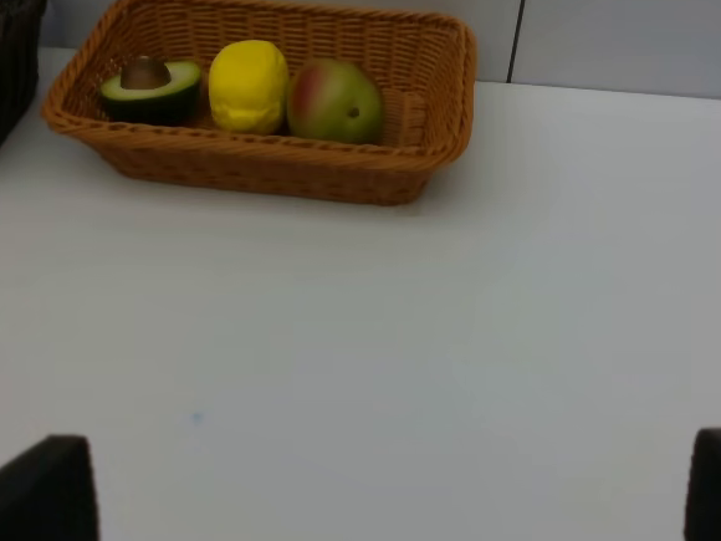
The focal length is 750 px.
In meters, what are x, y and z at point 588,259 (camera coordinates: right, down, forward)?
(0.151, -0.007, 0.497)

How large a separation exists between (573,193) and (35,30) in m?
0.42

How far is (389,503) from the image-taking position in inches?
14.63

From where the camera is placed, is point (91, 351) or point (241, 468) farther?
point (91, 351)

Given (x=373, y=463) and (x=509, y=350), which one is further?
(x=509, y=350)

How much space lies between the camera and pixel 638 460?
38.9 centimetres

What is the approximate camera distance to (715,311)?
463 millimetres

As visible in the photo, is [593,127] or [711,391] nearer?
[711,391]

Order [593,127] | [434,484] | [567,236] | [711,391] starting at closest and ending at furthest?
[434,484] < [711,391] < [567,236] < [593,127]

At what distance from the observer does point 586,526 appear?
36.3cm

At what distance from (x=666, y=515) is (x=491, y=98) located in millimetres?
378

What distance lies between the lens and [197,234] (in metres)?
0.51

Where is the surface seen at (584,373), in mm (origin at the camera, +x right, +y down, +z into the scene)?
(129, 59, 429)

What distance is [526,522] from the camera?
1.197ft

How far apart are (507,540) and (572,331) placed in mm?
143

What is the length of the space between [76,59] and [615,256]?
403mm

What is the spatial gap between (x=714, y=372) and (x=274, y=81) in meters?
0.34

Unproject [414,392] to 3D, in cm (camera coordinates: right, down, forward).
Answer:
(3.0, 6.9, 42.0)

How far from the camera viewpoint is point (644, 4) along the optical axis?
58.8cm

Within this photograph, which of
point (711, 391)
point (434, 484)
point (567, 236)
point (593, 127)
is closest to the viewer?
point (434, 484)

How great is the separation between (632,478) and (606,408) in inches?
1.68

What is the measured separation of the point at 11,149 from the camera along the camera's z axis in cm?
57.7

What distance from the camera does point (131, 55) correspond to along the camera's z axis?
0.61m
